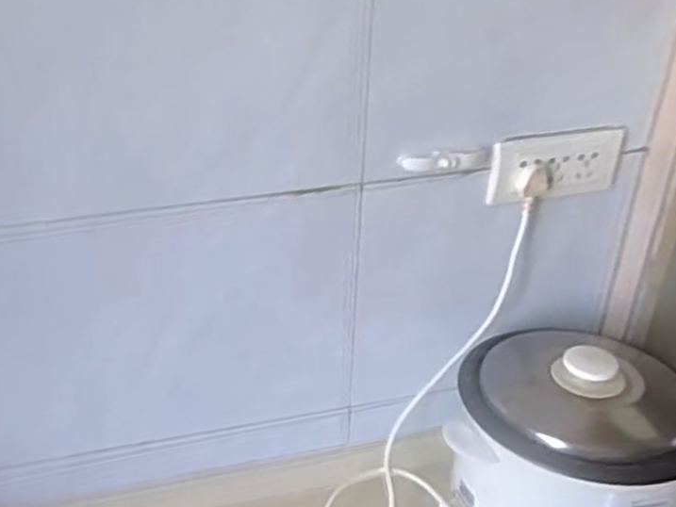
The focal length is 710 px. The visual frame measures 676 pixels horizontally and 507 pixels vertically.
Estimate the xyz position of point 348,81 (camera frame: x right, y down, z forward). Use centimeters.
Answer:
(0.7, -16.8, 70.7)

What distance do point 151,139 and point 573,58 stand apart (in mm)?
450

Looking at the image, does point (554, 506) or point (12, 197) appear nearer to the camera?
point (12, 197)

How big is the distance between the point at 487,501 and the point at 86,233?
519 mm

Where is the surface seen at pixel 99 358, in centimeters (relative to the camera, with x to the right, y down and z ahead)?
(-28.0, 12.3, 79.1)

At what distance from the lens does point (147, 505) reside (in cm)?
83.0

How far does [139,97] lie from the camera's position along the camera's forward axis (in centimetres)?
65.4

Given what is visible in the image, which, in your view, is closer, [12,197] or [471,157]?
[12,197]

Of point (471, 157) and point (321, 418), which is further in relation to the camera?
point (321, 418)

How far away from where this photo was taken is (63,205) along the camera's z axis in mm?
677

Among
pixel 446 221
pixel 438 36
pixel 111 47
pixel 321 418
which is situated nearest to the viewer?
pixel 111 47

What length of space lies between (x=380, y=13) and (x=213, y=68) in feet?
0.54

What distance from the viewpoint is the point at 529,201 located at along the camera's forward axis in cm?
82.0

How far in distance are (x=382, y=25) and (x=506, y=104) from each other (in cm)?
17.9

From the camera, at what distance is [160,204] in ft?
2.32

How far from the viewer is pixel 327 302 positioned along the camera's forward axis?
2.752 feet

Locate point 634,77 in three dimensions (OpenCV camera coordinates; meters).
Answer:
(0.309, -0.186, 0.818)

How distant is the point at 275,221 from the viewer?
2.485 ft

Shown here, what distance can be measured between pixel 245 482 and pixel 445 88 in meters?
0.53

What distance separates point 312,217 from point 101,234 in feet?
0.74

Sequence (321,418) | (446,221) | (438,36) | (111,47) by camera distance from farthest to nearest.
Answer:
(321,418), (446,221), (438,36), (111,47)

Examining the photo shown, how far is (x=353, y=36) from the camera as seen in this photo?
0.69m

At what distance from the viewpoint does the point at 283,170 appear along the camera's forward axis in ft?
2.39
